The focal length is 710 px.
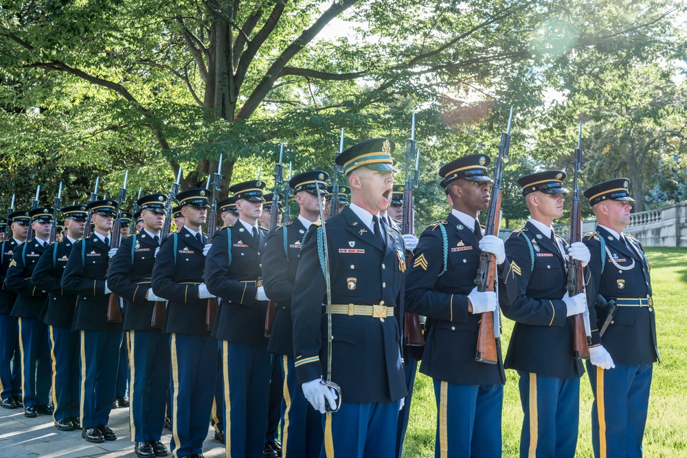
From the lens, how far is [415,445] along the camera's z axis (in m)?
6.71

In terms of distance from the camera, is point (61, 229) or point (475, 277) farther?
point (61, 229)

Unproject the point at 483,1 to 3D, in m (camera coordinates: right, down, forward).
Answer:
(2.56, -4.16, 12.87)

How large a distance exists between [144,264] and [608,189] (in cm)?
441

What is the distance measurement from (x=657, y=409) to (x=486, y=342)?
477cm

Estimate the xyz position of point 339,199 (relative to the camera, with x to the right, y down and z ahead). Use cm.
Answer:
(-4, -27, 653)

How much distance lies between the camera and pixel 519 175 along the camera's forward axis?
119 ft

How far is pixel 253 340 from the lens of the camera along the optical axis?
5.91 meters

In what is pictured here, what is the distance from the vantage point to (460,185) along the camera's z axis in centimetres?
482

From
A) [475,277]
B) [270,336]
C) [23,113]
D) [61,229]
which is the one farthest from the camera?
[23,113]

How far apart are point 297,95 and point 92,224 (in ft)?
29.1

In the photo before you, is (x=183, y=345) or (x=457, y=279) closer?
(x=457, y=279)

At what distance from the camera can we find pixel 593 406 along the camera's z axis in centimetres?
541

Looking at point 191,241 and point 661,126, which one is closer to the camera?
point 191,241

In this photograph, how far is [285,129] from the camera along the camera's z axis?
1192cm

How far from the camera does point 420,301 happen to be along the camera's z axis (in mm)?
4445

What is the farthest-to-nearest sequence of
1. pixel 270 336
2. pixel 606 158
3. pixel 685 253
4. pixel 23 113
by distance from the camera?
pixel 606 158
pixel 685 253
pixel 23 113
pixel 270 336

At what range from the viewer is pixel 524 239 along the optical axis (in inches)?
201

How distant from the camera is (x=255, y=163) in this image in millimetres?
12852

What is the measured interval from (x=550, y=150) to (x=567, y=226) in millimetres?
21889

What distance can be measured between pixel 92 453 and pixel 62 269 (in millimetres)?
2501

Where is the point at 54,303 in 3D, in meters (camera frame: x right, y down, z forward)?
(-3.24, 0.84, 7.93)

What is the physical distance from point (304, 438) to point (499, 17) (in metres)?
9.65
